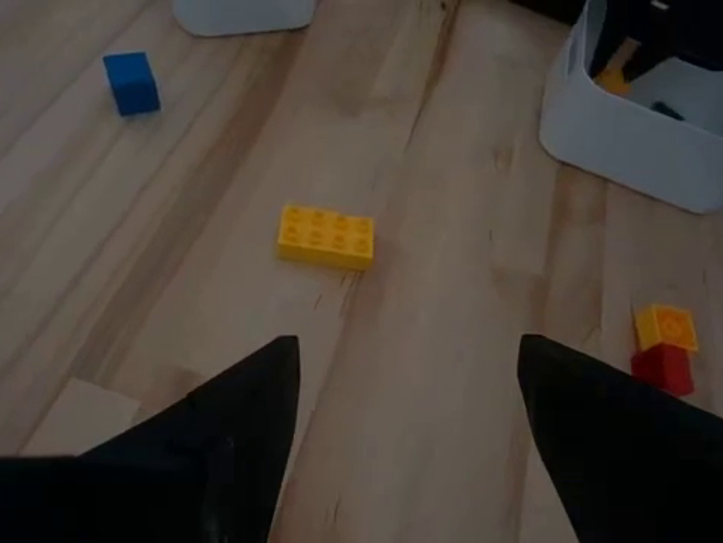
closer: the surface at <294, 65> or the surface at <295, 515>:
surface at <295, 515>
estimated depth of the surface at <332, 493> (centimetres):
27.3
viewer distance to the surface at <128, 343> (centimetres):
28.9
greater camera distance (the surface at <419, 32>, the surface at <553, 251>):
surface at <419, 32>
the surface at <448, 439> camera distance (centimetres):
30.0
